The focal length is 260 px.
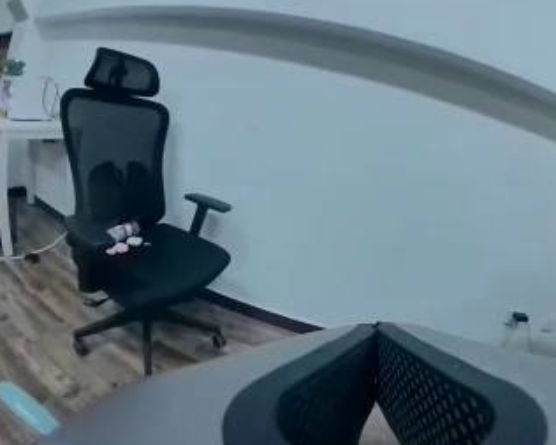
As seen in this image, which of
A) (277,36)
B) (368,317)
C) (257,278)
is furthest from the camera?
(257,278)

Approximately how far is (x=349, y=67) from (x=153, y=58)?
3.645ft

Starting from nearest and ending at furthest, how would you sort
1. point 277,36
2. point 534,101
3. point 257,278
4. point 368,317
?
point 534,101, point 277,36, point 368,317, point 257,278

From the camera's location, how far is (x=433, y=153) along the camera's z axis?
964 mm

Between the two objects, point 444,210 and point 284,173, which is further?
point 284,173

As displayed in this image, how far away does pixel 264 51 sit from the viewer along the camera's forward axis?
1.136 metres

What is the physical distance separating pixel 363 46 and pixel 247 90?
1.888ft

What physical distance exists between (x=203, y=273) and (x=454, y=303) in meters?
1.162

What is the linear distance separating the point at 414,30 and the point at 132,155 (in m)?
1.298

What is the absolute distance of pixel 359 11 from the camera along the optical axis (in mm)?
821

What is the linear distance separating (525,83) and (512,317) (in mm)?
1189

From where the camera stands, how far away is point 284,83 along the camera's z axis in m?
1.139

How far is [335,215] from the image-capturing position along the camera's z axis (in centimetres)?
121.0

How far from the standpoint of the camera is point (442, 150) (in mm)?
945

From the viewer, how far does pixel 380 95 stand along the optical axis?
98.7 cm

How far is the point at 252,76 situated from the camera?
3.898ft

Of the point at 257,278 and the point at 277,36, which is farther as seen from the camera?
the point at 257,278

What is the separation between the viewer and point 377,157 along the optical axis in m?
1.064

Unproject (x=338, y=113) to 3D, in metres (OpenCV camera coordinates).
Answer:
(0.243, -0.474, 1.079)

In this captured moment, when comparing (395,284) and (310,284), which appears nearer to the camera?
(395,284)

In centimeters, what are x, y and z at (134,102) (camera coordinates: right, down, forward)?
(-68.7, -51.5, 117.9)

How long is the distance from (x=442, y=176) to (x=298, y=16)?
0.925 metres

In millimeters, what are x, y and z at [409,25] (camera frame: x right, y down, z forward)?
(446, -760, 763)
